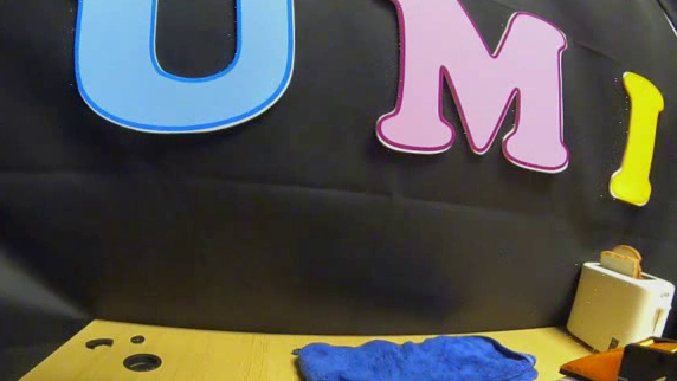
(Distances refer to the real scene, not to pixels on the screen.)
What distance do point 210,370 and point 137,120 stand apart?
0.371m

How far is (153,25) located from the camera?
1.271 feet

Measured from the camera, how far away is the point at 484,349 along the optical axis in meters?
0.491

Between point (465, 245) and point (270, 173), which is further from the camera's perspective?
point (465, 245)

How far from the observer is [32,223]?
40.6 centimetres

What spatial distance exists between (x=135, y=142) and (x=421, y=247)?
0.412 metres

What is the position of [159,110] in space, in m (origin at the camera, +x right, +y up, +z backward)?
(-0.200, 0.114, -0.400)

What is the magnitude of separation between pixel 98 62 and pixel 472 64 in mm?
479

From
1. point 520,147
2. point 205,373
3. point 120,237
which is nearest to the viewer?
point 205,373

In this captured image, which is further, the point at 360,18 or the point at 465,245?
the point at 465,245

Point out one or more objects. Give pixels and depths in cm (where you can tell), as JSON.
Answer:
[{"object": "blue towel", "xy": [414, 373], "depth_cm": 41.5}, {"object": "white toaster", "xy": [617, 301]}]

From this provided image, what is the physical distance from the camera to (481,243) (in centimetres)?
54.0

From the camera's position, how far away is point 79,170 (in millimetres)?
407

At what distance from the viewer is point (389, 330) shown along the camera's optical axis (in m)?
0.563

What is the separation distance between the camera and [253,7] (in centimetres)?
41.8

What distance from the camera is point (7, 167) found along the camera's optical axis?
0.375 metres

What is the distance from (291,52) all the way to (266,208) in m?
0.225

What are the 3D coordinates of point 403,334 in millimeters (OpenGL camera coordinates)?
(117, -252, -569)
